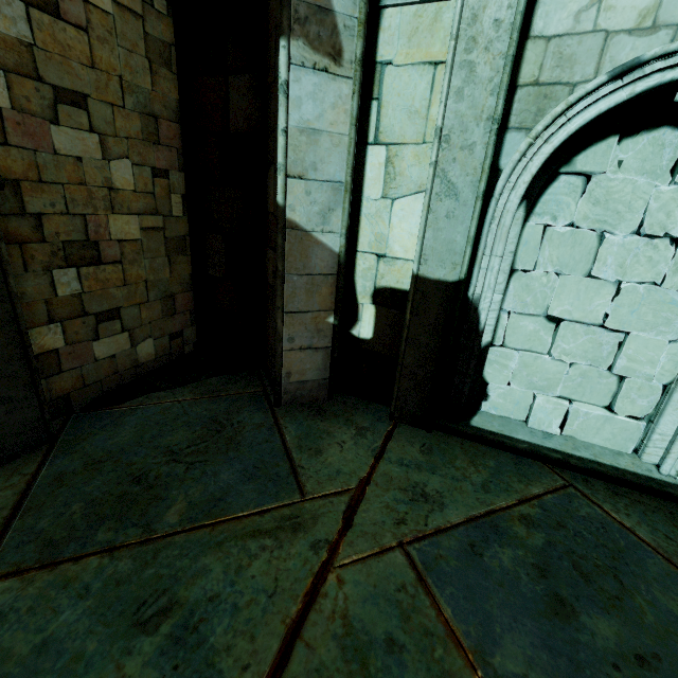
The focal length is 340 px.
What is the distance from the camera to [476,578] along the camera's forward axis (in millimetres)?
2701

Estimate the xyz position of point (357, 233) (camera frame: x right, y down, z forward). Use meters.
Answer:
(0.24, -1.36, 4.36)

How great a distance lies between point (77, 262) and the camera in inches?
154

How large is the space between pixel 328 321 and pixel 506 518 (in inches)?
115

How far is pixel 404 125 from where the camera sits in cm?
378

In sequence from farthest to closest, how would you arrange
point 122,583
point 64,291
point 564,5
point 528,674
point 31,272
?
point 64,291
point 31,272
point 564,5
point 122,583
point 528,674

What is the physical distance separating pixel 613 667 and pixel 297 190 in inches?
186

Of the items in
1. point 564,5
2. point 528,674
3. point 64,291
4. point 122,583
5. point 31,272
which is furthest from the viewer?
point 64,291

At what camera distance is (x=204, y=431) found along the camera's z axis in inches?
161

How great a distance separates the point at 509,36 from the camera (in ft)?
9.78

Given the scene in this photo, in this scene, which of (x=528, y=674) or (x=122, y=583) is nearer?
(x=528, y=674)

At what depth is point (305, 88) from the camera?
11.4 ft

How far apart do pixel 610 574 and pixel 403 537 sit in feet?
5.65

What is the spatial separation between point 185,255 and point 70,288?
1730mm

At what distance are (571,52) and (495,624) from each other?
190 inches

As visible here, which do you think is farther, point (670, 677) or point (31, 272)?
point (31, 272)

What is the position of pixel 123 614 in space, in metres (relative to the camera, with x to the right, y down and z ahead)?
(-1.45, 1.85, 2.27)

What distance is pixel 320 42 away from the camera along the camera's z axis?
337 centimetres

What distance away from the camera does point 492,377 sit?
4633 millimetres

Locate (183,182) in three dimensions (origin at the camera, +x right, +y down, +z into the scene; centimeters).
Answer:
(-229, -230, 499)

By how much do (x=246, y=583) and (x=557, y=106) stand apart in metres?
4.95

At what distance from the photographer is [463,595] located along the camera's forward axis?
2.57 m

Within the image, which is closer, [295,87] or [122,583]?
[122,583]
